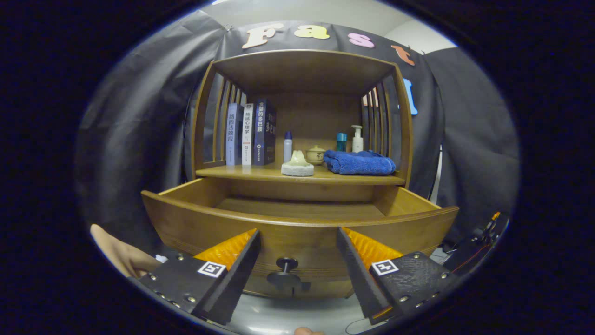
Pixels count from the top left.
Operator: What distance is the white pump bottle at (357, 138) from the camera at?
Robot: Its depth is about 22.2 inches.
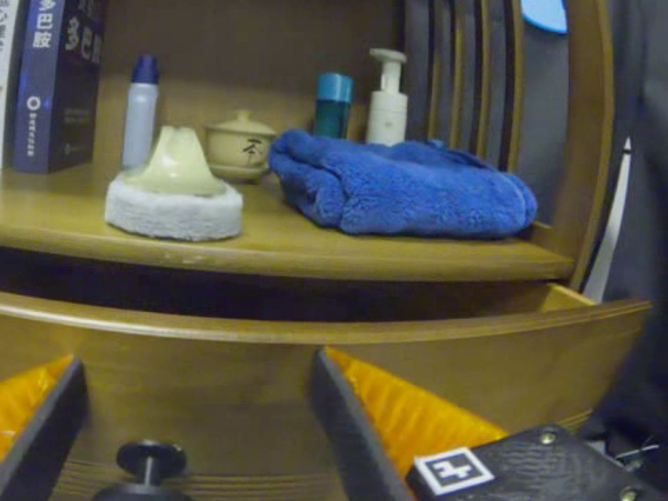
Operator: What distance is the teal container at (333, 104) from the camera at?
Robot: Its depth is about 18.5 inches.
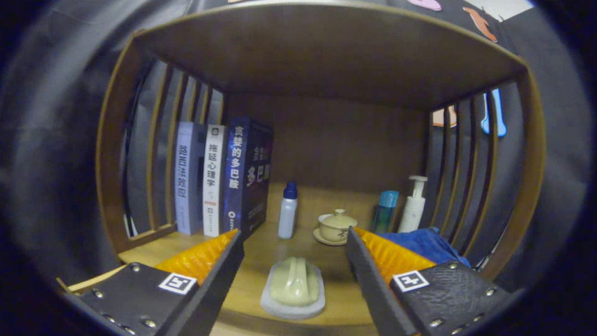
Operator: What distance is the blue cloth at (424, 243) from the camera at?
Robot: Its depth is about 11.4 inches.
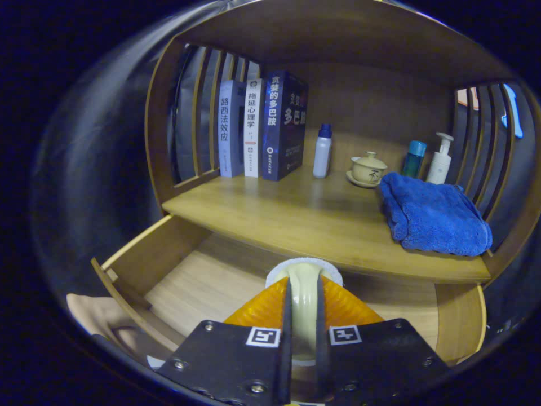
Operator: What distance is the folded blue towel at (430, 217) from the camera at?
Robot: Its depth is about 6.4 inches.
